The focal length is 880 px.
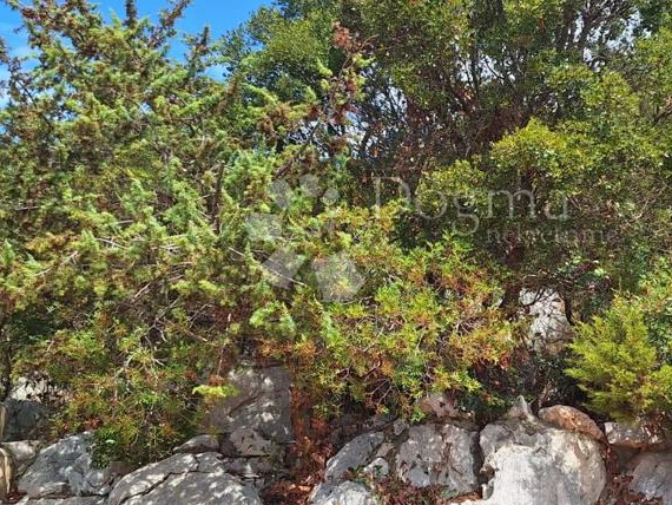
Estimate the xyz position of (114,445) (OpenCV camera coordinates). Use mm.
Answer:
(-2668, 2349, 11118)

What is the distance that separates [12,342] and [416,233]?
317 inches

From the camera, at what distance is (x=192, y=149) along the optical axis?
9.73 m

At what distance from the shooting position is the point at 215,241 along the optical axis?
25.6 ft

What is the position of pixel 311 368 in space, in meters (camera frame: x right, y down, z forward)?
(-0.21, 1.10, 8.40)

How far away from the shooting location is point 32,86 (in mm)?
11840

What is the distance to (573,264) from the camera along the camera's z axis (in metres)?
9.37

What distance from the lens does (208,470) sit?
10.2m

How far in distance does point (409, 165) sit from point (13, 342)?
774 cm

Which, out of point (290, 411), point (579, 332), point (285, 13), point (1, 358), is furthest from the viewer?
point (1, 358)

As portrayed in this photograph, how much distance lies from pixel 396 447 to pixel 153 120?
4.40 meters

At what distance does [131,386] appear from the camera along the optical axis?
30.7 feet

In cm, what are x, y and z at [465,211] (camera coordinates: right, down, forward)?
(142, -45, 952)

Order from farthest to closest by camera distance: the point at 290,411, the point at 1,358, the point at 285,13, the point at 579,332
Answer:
1. the point at 1,358
2. the point at 285,13
3. the point at 290,411
4. the point at 579,332

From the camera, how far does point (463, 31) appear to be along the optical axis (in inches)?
387

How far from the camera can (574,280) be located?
9.63 meters

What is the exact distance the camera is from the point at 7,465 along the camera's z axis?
41.6ft

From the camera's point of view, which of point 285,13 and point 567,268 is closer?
point 567,268

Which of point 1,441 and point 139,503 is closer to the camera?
point 139,503

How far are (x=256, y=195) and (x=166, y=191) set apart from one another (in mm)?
1768

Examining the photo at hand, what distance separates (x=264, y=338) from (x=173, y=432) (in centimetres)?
282

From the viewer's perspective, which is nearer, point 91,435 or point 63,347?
point 63,347

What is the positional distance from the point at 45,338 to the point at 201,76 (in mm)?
4467
